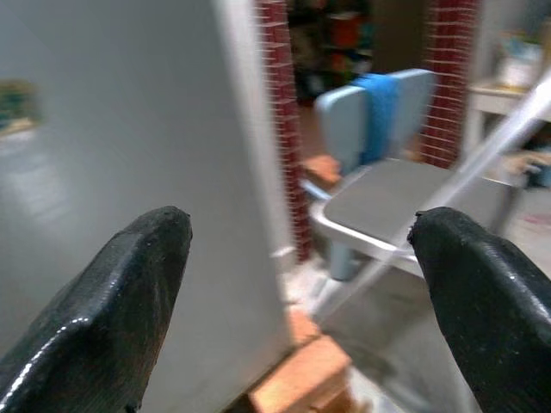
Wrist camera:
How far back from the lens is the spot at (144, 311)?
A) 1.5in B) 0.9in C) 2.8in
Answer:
C) 2.8in
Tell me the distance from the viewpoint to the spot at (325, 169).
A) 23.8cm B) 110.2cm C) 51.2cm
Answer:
B) 110.2cm
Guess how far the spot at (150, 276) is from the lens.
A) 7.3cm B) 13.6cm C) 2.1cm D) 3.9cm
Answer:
A) 7.3cm
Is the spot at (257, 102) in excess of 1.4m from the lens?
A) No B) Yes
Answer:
A) No
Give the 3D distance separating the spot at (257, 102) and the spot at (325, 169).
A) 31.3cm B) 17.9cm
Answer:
A) 31.3cm
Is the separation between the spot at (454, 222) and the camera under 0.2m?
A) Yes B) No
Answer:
A) Yes
